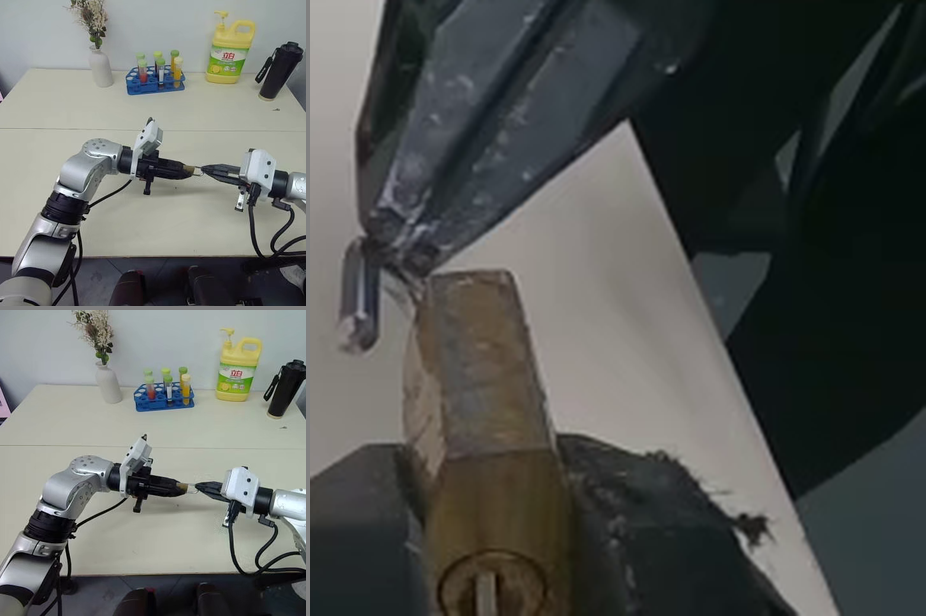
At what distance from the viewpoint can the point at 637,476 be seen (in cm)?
8.8

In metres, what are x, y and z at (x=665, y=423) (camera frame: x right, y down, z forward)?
(0.011, 0.029, 0.324)

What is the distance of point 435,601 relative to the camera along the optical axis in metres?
0.089

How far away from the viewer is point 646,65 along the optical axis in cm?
13.8

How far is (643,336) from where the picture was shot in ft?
1.151

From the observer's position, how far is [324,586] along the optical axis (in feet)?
0.234

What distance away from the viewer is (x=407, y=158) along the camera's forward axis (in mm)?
119

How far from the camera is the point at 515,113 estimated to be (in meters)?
0.125

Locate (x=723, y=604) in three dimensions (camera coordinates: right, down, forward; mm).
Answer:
(6, 17, 74)

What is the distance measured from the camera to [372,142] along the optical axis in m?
0.135

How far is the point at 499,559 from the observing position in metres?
0.089

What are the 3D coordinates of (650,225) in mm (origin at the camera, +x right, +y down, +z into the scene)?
(9, -26, 402)
